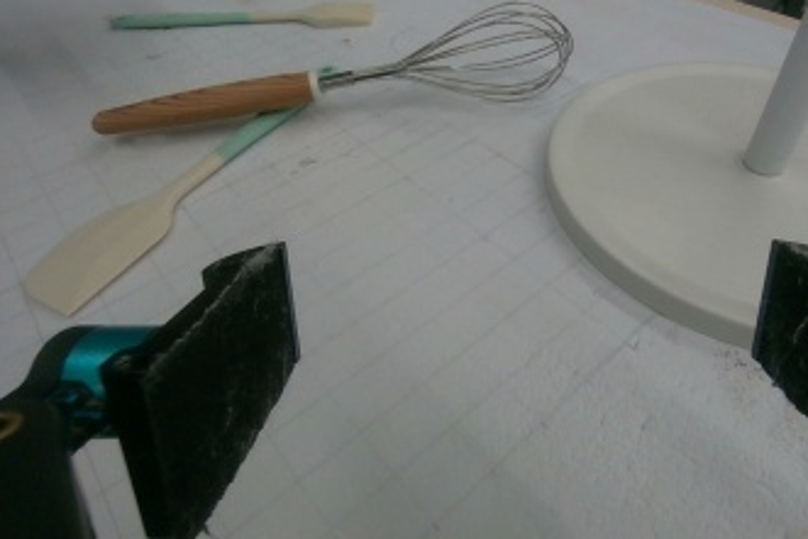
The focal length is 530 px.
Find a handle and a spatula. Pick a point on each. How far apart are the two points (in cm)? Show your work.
Handle: at (272, 93), depth ≈ 29.4 cm
Spatula: at (96, 252), depth ≈ 23.7 cm
Difference across the image ≈ 10.5 cm
Depth difference = 29.4 − 23.7 = 5.7 cm
Total distance = √(difference across the image² + depth difference²) = √(10.5² + 5.7²) = 11.9 cm
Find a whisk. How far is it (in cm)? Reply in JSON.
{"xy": [508, 45], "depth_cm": 37.8}
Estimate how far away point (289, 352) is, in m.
0.094
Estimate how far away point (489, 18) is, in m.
0.408
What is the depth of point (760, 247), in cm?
21.8
